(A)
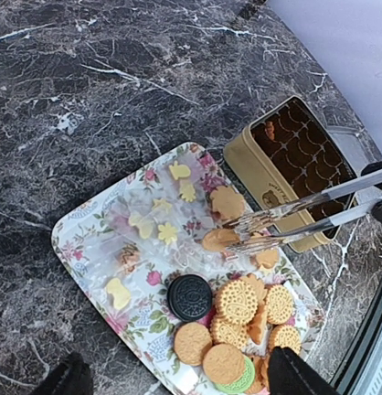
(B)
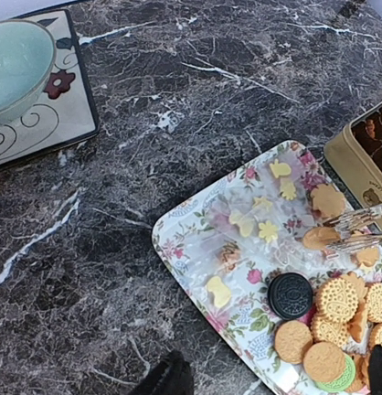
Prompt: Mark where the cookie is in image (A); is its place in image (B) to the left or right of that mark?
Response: right

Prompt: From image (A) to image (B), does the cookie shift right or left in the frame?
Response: right

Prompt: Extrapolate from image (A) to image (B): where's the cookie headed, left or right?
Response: right

